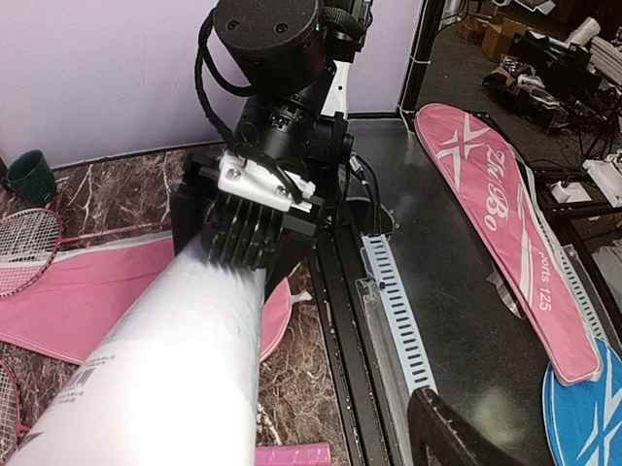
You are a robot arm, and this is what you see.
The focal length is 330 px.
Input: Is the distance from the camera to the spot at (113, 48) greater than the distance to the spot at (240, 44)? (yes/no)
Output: Yes.
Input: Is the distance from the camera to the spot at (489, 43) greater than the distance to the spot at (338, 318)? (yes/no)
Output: Yes.
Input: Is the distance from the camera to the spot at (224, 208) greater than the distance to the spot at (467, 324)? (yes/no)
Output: No.
